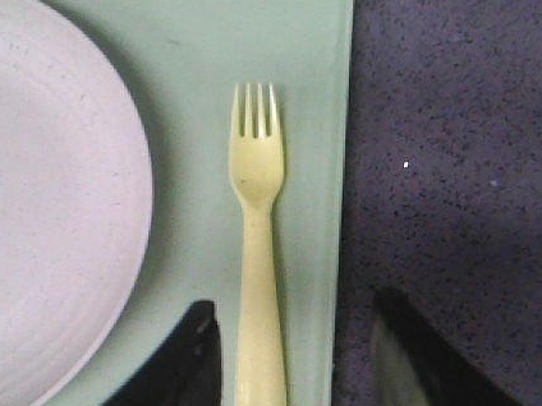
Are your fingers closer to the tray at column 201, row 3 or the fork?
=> The fork.
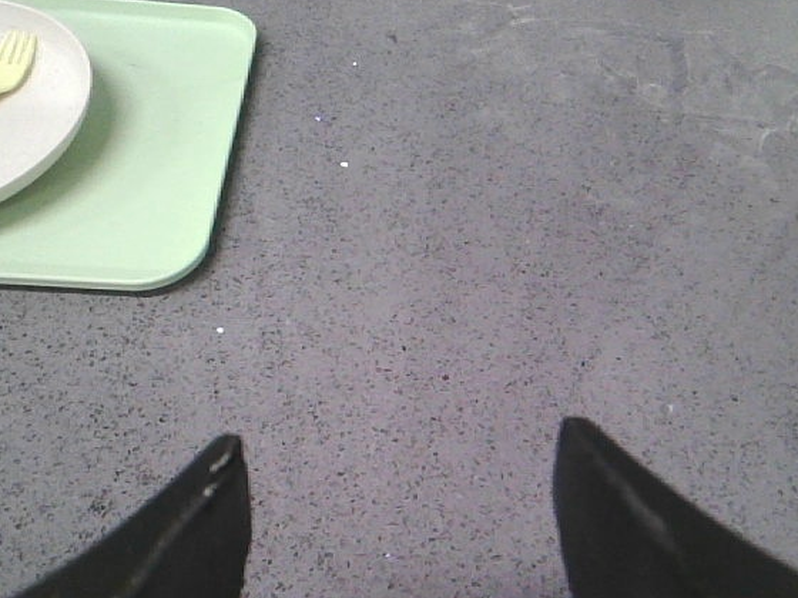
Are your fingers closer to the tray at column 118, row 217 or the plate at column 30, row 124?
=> The tray.
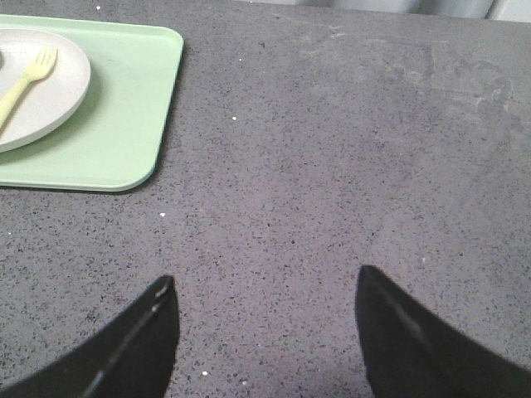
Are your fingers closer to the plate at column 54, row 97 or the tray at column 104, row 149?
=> The tray.
